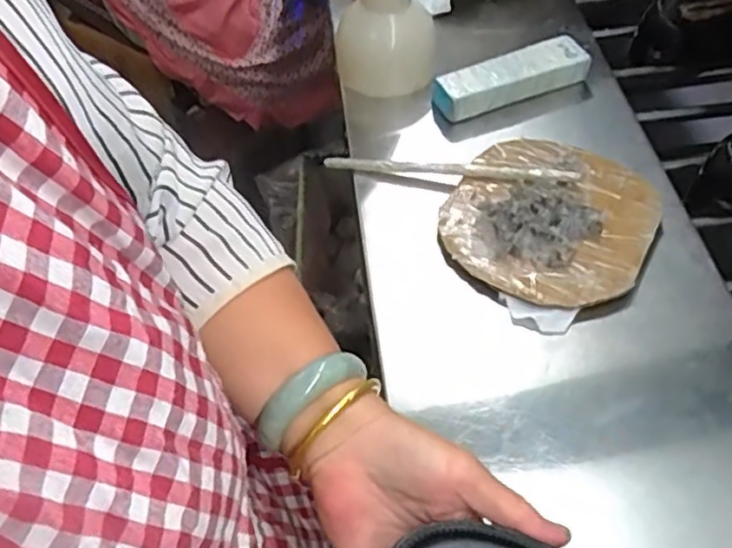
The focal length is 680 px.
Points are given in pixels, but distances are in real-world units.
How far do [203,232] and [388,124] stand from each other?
10.94 inches

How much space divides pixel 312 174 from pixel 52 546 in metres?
0.940

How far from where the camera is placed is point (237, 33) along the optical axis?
1064mm

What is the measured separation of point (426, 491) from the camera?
0.330m

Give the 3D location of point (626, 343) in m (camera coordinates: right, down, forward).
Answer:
(0.171, 0.046, 0.446)

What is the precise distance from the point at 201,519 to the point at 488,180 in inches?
13.49

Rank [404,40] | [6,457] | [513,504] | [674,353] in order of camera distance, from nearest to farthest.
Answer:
[6,457] < [513,504] < [674,353] < [404,40]

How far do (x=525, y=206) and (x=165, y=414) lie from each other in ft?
1.032

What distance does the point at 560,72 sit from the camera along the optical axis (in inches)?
23.15

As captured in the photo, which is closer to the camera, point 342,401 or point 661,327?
point 342,401

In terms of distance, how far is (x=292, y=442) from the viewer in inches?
14.05

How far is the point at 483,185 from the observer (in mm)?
513

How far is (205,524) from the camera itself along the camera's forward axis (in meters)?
0.257

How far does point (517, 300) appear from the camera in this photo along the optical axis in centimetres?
45.6

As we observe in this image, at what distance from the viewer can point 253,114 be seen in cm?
118.2

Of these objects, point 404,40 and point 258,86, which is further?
point 258,86

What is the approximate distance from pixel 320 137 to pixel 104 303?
1.062m

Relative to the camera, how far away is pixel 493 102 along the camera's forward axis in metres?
0.566

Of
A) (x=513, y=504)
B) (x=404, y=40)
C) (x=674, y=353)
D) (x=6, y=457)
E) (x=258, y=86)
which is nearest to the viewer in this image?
(x=6, y=457)

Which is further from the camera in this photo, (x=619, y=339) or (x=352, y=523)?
(x=619, y=339)

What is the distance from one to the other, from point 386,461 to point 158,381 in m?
0.138

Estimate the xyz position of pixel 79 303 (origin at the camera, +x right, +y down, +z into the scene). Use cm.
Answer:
(-9.1, 1.0, 21.6)

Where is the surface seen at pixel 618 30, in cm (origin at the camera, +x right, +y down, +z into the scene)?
(26.0, -25.0, 69.8)
